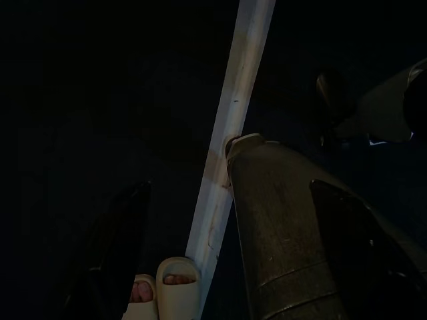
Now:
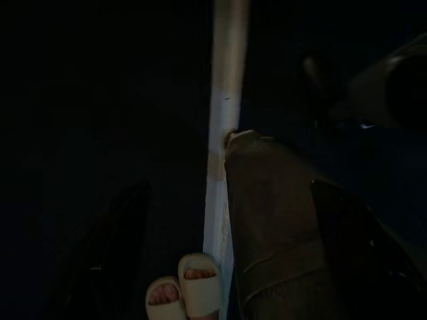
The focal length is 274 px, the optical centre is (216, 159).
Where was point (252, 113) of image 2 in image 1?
[259, 119]
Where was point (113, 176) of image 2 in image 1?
[106, 161]
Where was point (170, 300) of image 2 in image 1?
[143, 299]
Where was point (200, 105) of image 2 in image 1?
[208, 103]
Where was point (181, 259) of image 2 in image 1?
[162, 262]
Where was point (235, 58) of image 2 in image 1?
[251, 62]
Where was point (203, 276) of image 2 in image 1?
[182, 282]
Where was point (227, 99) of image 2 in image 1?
[237, 101]
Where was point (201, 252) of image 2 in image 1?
[183, 256]
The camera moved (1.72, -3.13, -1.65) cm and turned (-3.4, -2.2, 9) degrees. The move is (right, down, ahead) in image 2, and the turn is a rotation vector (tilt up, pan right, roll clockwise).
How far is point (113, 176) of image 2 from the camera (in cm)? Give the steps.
Match in image 1: (106, 161)
Lens distortion: small
Corrected for the turn = (106, 161) rotated by (3.4, 2.2, -9) degrees = (118, 161)
Parallax in y = 161 - 176 = -15 px
Pixels from centre = 161 - 159 = 2 px
Depth = (focal length · move down - pixels from centre · move ahead) / parallax = (274 · (-3.13) - 2 · (-1.65)) / (-15) = (-857.62 - (-3.3)) / (-15) = -854.32 / (-15) = 57.0 cm
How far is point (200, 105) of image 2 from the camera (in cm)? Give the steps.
Match in image 1: (208, 103)
Lens distortion: small
Corrected for the turn = (208, 103) rotated by (3.4, 2.2, -9) degrees = (208, 87)
Parallax in y = 87 - 105 = -18 px
Pixels from centre = 87 - 159 = -72 px
Depth = (focal length · move down - pixels from centre · move ahead) / parallax = (274 · (-3.13) - (-72) · (-1.65)) / (-18) = (-857.62 - 118.8) / (-18) = -976.42 / (-18) = 54.2 cm
